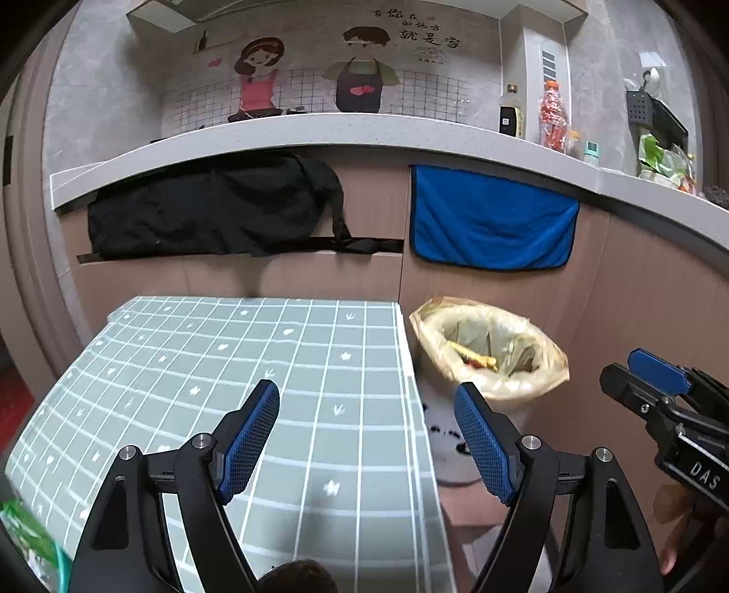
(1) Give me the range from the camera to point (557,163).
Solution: approx. 37.4 cm
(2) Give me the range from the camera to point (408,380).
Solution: approx. 35.2 cm
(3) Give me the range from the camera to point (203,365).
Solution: approx. 34.8 cm
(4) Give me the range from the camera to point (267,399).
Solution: approx. 9.8 cm
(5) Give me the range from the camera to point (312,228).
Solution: approx. 44.9 cm
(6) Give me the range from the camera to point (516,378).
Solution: approx. 33.8 cm
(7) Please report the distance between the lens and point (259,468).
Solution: approx. 22.7 cm
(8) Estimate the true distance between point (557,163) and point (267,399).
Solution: approx. 56.1 cm
